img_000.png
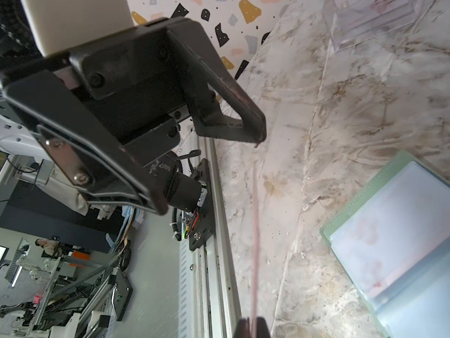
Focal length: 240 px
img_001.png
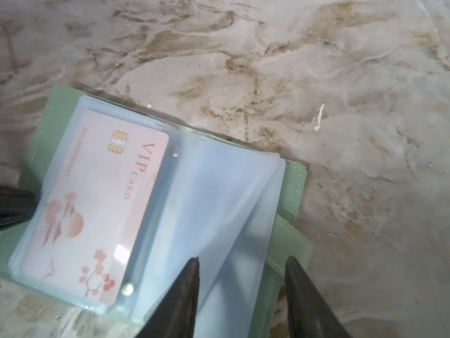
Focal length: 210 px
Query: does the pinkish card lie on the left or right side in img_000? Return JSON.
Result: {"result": "right"}
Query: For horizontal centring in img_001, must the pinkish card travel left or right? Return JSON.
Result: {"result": "right"}
